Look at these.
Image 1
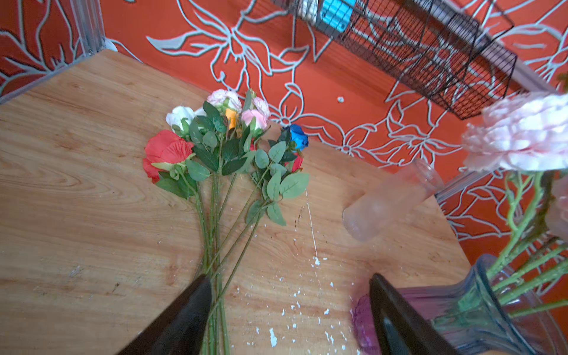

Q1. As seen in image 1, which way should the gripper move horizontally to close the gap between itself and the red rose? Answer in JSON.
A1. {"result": "left"}

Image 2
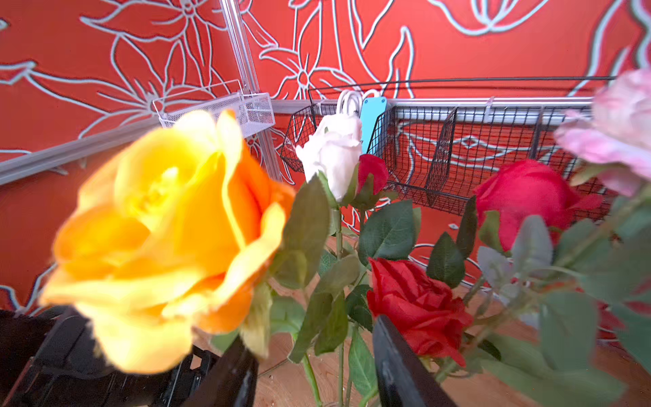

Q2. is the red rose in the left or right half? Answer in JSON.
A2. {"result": "right"}

